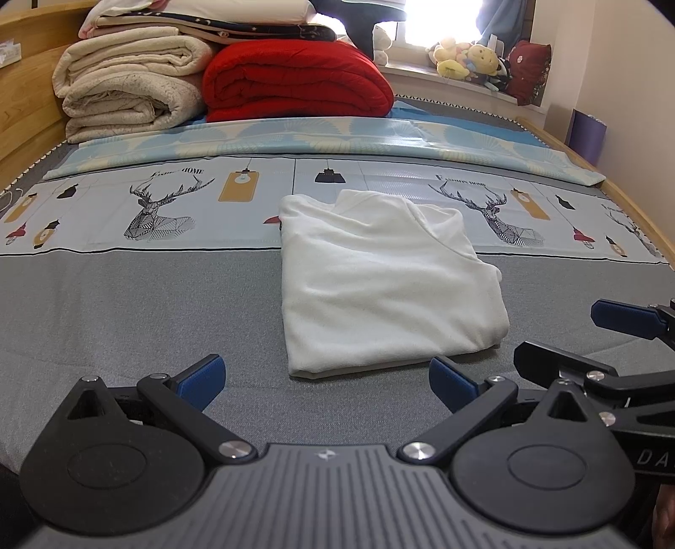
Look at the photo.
### Work out which of the spot at pixel 136,405 and the spot at pixel 144,324 is closer to the camera. Answer in a sentence.
Of the two, the spot at pixel 136,405 and the spot at pixel 144,324, the one nearest the camera is the spot at pixel 136,405.

### Is the spot at pixel 501,188 out past 400 millimeters from the camera?
Yes

### How far off is the spot at pixel 375,52 from the spot at pixel 479,190? Answer in a sentence.
The spot at pixel 479,190 and the spot at pixel 375,52 sit about 1037 millimeters from each other.

### Could you estimate how far the spot at pixel 536,84 is from the camera? Answer in a sentence.
The spot at pixel 536,84 appears at a camera distance of 1120 millimeters.

### distance the spot at pixel 246,357 and the spot at pixel 144,324
Answer in a sentence.
A string stretched from the spot at pixel 246,357 to the spot at pixel 144,324 would measure 135 millimeters.

### is the spot at pixel 246,357 more distant from the lens than the spot at pixel 479,190
No

